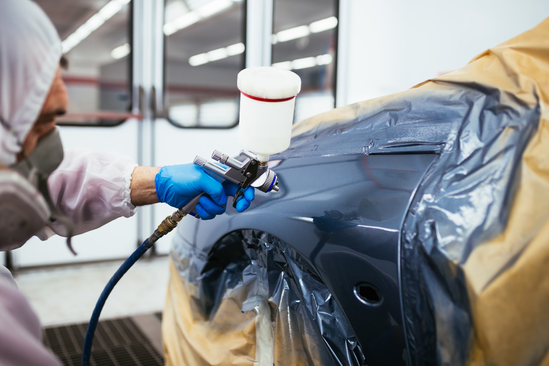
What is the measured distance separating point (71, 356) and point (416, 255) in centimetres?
185

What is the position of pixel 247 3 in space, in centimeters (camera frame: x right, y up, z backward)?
(-24, 157, -359)

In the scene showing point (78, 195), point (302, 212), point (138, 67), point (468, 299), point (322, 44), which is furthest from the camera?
point (322, 44)

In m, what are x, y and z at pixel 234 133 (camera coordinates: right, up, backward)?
(-0.36, 0.45, -3.77)

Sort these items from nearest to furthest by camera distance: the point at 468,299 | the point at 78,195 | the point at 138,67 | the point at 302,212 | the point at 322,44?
the point at 468,299 < the point at 302,212 < the point at 78,195 < the point at 138,67 < the point at 322,44

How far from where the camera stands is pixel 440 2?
3834 millimetres

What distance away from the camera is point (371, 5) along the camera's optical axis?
3.96 meters

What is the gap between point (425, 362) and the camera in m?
0.73

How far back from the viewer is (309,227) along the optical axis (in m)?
0.94

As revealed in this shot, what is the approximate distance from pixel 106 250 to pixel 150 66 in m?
1.56

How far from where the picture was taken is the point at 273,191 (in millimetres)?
1132

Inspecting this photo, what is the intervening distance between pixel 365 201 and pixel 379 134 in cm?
22

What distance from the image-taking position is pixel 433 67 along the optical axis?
3977 millimetres

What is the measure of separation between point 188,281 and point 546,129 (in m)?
1.17

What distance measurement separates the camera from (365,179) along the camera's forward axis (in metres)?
0.90

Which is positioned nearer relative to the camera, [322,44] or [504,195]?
[504,195]

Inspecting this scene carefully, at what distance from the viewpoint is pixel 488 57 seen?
3.29ft

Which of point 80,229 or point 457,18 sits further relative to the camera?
point 457,18

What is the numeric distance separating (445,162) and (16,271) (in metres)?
3.33

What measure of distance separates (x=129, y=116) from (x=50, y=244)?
46.0 inches

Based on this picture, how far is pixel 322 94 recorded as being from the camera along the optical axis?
176 inches

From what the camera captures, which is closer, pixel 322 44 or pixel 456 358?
pixel 456 358

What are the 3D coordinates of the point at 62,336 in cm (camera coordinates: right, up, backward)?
(-112, -81, -217)
